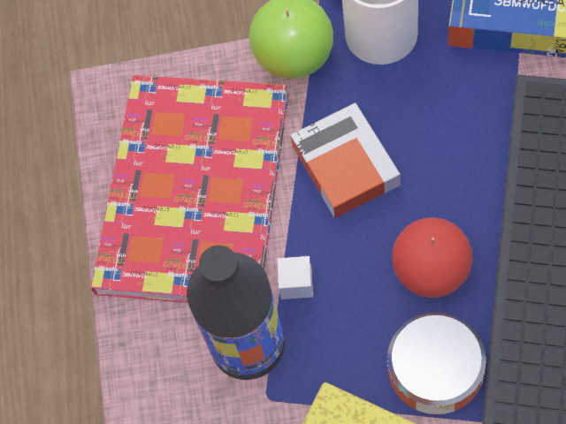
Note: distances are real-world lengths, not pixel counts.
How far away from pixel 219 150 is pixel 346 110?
127 mm

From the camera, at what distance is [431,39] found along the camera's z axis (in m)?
1.268

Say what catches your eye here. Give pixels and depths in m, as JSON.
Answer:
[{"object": "box", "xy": [345, 160], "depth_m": 1.192}, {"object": "cube", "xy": [294, 277], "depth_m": 1.144}]

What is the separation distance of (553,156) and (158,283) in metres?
0.386

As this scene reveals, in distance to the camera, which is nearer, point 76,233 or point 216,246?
point 216,246

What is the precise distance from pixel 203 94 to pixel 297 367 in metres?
0.291

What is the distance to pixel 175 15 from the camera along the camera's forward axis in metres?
2.425

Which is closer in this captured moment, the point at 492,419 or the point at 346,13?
the point at 492,419

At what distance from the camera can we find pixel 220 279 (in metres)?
0.968

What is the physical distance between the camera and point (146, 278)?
116.9cm

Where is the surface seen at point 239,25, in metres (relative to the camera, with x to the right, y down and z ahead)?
(-0.083, -0.355, 2.403)

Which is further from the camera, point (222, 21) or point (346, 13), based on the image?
point (222, 21)

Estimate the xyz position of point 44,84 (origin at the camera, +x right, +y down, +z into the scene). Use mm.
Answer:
(-450, -241, 2387)

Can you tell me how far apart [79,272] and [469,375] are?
1248 mm

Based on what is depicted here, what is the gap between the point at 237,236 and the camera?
1179 millimetres

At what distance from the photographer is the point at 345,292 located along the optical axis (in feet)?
3.824

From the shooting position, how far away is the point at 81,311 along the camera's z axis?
2.191 meters

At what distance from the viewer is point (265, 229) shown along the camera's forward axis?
117.9cm
